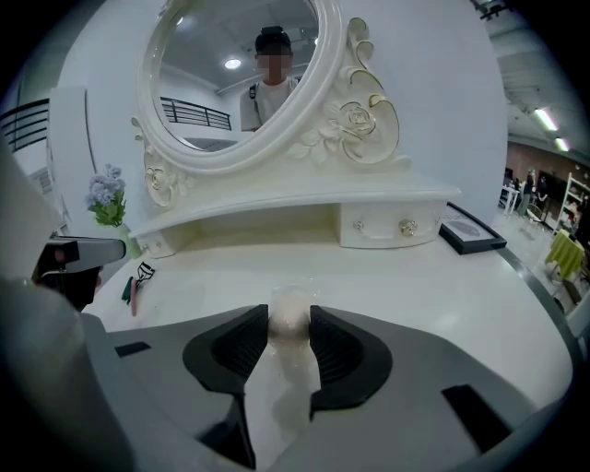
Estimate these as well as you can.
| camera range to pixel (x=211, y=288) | 180 millimeters |
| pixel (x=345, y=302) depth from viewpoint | 130 millimeters |
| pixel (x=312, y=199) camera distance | 162 millimeters |
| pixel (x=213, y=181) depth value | 287 millimeters |
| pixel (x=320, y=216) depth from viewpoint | 284 millimeters |
